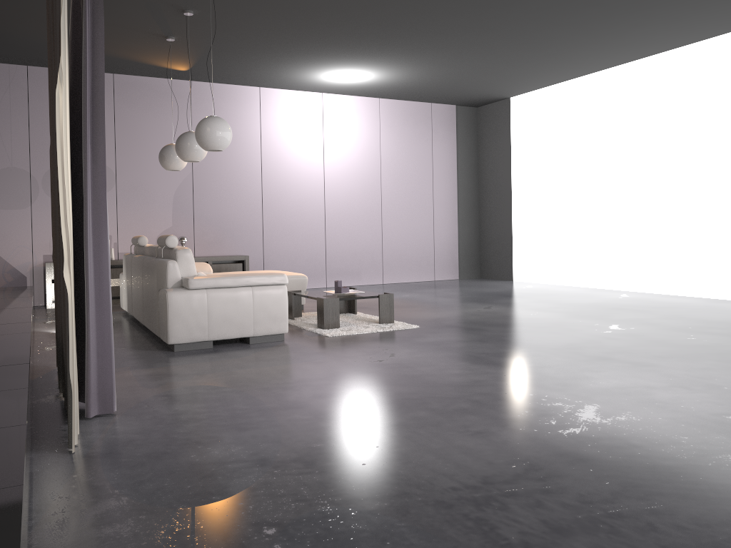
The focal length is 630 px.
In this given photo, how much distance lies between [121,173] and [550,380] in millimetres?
6675

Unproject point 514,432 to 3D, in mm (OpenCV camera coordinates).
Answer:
(622, 791, 2641)

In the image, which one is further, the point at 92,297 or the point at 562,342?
the point at 562,342

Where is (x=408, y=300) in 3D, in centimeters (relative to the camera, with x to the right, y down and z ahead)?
(53, 71, 773)

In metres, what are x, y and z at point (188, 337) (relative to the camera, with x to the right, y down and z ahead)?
(-1.30, 0.69, 4.63)

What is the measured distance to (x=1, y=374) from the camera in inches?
100

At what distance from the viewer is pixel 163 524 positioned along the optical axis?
186cm

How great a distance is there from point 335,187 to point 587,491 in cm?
805

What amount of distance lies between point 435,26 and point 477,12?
539 millimetres

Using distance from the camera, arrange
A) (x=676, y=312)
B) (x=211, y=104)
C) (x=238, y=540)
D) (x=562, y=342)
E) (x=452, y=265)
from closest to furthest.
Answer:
(x=238, y=540), (x=562, y=342), (x=676, y=312), (x=211, y=104), (x=452, y=265)

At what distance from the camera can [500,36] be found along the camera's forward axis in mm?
7057

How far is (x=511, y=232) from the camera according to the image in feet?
34.1

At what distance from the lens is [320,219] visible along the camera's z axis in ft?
31.9

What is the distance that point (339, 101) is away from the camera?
9.84m

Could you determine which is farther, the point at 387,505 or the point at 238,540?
the point at 387,505

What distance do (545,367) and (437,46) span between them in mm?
4670

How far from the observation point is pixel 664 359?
401 cm

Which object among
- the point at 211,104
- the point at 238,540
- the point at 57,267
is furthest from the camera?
the point at 211,104

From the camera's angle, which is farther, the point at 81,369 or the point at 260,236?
the point at 260,236

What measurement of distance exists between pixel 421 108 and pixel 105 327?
8303mm

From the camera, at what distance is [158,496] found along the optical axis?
206cm

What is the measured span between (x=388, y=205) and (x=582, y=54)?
3.76 m

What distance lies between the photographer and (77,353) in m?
3.28
